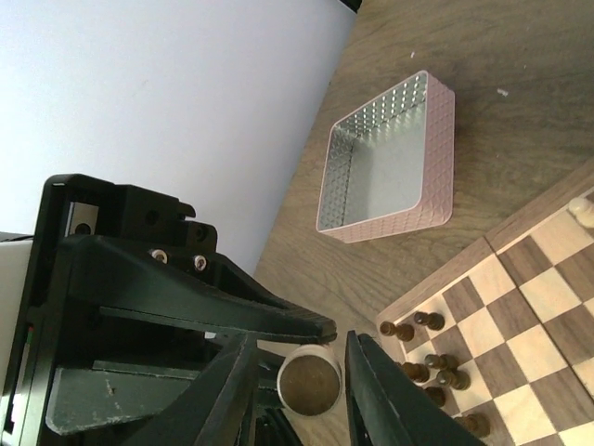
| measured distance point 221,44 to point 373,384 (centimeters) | 71.2 |
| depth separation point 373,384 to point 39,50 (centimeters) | 48.2 |
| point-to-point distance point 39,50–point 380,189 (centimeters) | 55.3 |
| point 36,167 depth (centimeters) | 57.6 |
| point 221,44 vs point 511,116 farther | point 221,44 |
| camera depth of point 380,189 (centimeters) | 47.8 |
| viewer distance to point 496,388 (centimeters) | 26.6 |
